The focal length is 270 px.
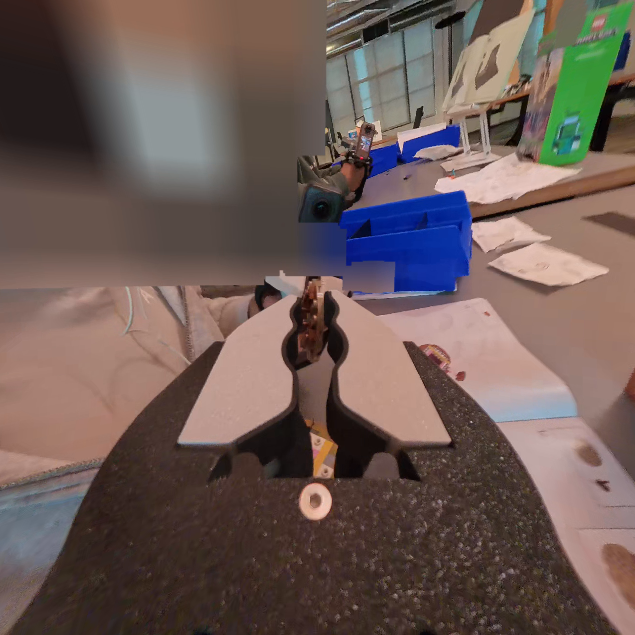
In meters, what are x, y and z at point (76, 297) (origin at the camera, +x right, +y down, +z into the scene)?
(-0.175, -0.014, 0.194)

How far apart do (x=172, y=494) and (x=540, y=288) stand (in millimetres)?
464

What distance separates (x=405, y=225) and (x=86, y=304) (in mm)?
541

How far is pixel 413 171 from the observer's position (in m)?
1.152

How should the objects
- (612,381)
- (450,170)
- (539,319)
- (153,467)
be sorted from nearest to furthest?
(153,467)
(612,381)
(539,319)
(450,170)

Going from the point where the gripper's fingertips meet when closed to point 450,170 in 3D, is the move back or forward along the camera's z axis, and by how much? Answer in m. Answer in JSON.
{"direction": "forward", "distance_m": 0.799}

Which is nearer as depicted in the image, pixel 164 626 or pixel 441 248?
pixel 164 626

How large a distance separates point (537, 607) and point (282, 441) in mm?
54

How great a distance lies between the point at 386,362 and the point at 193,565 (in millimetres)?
65

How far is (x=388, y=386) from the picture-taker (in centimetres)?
7.7

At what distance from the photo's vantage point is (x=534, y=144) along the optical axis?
2.249 feet

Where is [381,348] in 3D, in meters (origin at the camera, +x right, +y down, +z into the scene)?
(0.022, 0.011, 0.091)

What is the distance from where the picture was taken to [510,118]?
15.257 ft

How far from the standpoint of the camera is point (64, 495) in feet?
0.449

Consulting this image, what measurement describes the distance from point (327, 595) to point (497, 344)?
0.336 m

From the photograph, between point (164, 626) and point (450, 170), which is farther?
point (450, 170)

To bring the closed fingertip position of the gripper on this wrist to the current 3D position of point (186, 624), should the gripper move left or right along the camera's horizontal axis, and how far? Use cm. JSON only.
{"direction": "left", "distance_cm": 1.7}

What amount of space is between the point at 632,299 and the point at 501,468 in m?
0.412

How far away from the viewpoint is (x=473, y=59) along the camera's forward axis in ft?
2.854

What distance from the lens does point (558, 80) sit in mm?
573

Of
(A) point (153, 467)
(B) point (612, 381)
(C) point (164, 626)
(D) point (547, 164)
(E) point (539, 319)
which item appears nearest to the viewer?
(C) point (164, 626)

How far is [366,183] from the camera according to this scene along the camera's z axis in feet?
4.034

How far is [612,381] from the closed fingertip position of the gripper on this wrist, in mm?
289

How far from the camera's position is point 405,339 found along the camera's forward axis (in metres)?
0.355

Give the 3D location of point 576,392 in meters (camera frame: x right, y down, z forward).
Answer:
(0.232, 0.067, 0.239)

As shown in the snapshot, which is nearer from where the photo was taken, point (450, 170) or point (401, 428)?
point (401, 428)

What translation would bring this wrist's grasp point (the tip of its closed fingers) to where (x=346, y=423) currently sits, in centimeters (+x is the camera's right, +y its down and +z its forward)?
(0.9, 3.8, -7.4)
